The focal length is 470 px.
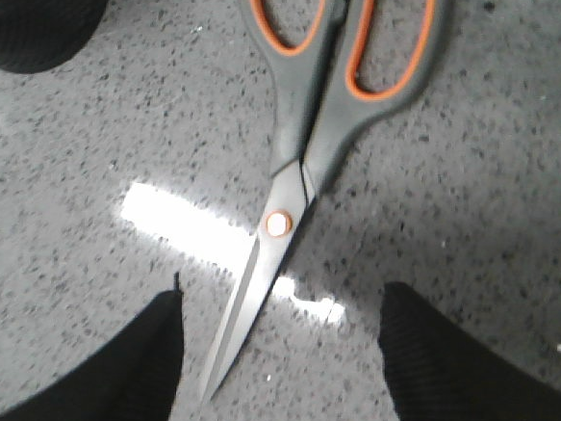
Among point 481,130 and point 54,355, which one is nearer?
point 481,130

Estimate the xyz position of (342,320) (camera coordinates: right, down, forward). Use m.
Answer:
(0.024, 0.043, 0.185)

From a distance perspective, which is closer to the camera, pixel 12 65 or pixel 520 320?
pixel 520 320

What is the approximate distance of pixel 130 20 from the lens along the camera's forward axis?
19.8cm

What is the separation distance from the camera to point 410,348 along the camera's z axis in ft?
0.316

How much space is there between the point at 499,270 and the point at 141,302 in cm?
14.3

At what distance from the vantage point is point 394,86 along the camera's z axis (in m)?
0.175

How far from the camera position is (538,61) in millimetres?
165

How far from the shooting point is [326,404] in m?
0.188

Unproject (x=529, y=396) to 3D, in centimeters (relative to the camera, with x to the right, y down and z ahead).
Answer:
(3.6, 2.7, 6.9)

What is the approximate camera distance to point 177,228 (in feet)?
0.649

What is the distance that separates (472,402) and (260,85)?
0.480 ft

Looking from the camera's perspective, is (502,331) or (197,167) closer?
(502,331)

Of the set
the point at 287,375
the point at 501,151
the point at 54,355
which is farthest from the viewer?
the point at 54,355

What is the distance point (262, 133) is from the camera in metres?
0.188

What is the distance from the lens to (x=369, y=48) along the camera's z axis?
176 mm

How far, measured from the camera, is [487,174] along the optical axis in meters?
0.171

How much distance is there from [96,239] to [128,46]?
8.3 cm

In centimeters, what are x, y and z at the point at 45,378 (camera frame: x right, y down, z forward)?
(-10.4, 7.4, 21.5)

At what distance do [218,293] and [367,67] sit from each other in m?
0.107

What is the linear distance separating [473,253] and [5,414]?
0.500ft

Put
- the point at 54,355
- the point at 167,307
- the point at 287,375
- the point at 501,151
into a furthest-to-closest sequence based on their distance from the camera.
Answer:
1. the point at 54,355
2. the point at 287,375
3. the point at 501,151
4. the point at 167,307

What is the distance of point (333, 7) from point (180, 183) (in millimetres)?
91
